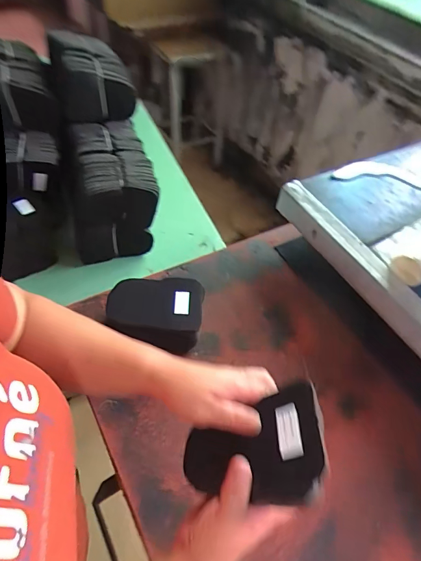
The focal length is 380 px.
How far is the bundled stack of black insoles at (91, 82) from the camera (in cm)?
82.7
